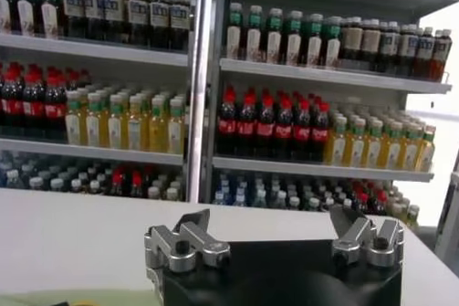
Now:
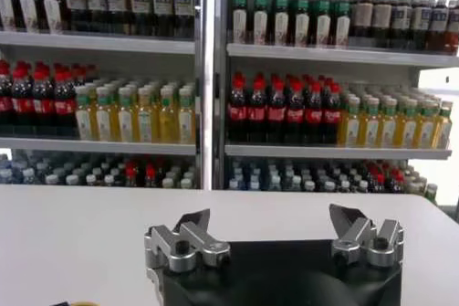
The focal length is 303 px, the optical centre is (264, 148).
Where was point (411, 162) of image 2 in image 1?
[395, 182]
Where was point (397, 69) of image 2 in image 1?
[384, 92]
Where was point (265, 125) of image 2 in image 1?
[253, 139]
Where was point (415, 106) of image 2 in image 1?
[400, 129]
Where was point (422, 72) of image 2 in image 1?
[408, 96]
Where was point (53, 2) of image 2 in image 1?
[51, 8]
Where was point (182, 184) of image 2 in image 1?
[168, 193]
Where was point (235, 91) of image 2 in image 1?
[226, 105]
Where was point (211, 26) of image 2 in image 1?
[204, 42]
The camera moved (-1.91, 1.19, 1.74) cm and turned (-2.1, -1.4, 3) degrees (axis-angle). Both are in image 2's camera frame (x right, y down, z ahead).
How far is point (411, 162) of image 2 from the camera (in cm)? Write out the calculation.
Same point in image 1: (395, 182)
Lens distortion: small
With the camera's turn undone = (395, 182) rotated by (2.1, 1.4, -3) degrees = (405, 164)
Shift in x = 405 - 411 = -6 px, too small to triangulate
Depth by eye ~ 172.1 cm
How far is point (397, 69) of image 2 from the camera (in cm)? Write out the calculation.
Same point in image 1: (384, 92)
Lens distortion: small
With the camera's turn undone = (384, 92) rotated by (2.1, 1.4, -3) degrees = (390, 73)
Shift in x = 390 - 397 = -7 px, too small to triangulate
Depth by eye ~ 143.3 cm
